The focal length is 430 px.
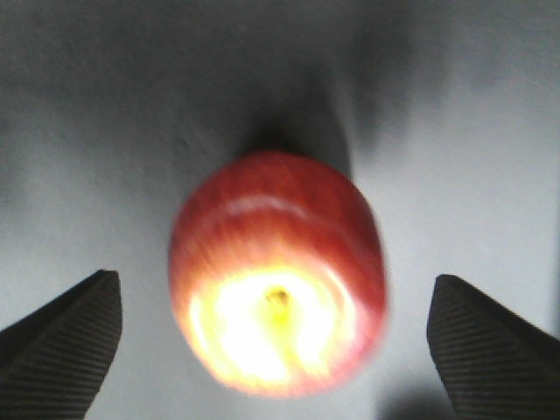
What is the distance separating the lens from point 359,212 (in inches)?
5.24

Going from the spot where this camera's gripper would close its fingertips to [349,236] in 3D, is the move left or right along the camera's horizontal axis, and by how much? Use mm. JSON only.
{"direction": "right", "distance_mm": 20}

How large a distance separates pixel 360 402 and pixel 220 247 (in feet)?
0.466

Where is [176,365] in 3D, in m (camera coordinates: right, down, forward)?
(-0.051, 0.084, 0.217)

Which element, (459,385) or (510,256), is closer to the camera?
(459,385)

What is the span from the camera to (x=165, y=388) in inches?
8.72

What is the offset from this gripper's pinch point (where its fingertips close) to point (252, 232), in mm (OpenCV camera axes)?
(-8, -19, 5)

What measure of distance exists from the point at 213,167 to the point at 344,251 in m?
0.083

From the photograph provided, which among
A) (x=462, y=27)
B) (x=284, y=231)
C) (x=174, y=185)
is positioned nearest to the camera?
(x=284, y=231)

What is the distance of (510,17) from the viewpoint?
167 mm

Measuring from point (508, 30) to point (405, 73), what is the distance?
4.1 centimetres

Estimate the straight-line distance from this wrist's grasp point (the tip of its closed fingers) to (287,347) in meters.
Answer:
0.017

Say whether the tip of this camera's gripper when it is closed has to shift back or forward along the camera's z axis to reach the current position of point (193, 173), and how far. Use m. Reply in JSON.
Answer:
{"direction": "forward", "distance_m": 0.068}

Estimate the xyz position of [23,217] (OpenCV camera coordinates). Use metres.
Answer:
(-0.114, 0.010, 0.197)

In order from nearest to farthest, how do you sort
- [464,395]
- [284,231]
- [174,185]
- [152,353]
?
1. [464,395]
2. [284,231]
3. [174,185]
4. [152,353]

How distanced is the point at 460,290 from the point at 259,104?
108 mm

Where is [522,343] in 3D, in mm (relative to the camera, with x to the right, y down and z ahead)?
(47, 28, 84)

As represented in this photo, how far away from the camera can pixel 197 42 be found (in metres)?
0.173

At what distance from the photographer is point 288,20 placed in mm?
170

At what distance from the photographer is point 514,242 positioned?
0.193m

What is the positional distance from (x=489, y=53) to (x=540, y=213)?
0.237 feet

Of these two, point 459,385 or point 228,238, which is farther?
point 228,238

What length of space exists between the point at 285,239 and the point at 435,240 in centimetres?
9.8

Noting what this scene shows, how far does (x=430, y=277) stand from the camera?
200mm

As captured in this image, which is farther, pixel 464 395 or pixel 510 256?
pixel 510 256

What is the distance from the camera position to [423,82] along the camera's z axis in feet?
0.575

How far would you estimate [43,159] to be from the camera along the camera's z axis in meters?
0.189
